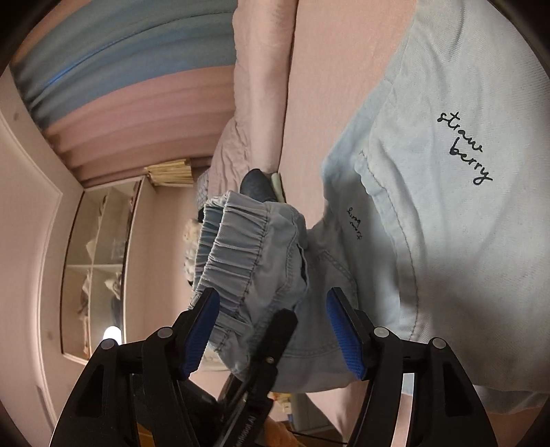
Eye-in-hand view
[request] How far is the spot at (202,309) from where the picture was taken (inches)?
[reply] 3.6 in
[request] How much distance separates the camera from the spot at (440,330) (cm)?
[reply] 7.9 cm
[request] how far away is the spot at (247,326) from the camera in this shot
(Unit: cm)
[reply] 11.7 cm
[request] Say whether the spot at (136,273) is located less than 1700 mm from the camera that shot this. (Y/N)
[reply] Y
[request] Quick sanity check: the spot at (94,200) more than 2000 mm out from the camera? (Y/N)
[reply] N
